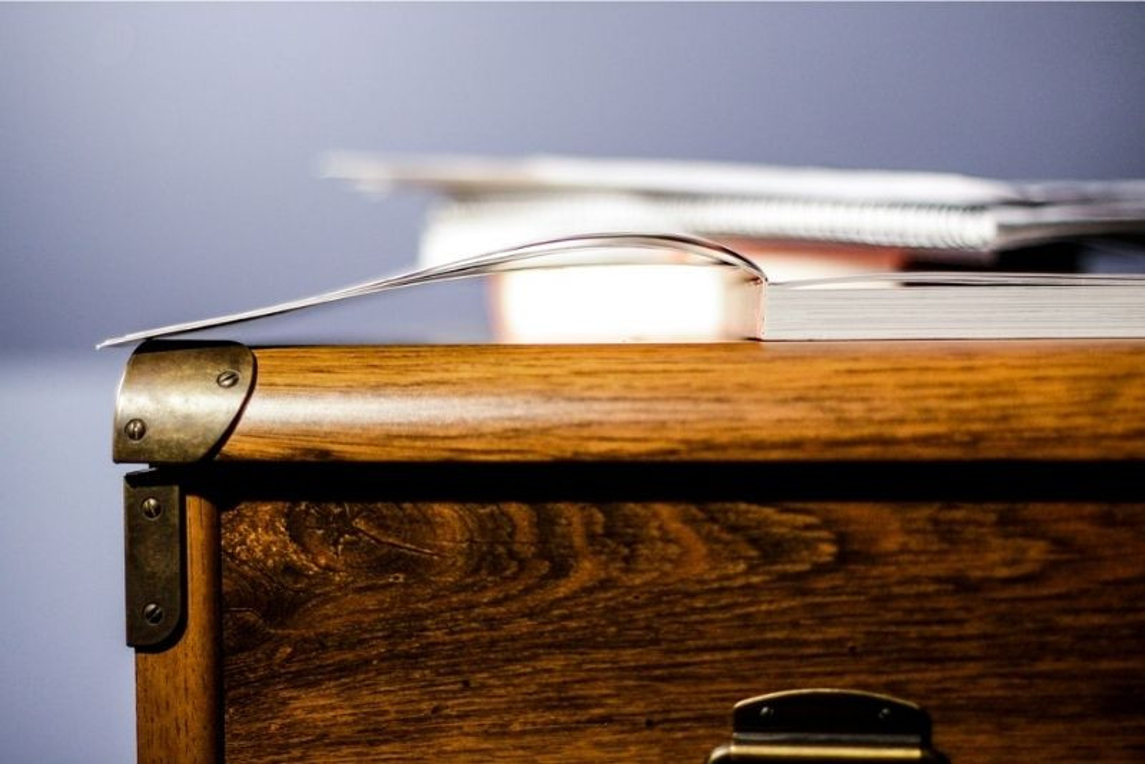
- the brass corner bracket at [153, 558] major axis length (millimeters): 43
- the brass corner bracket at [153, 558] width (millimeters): 15
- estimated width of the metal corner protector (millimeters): 30
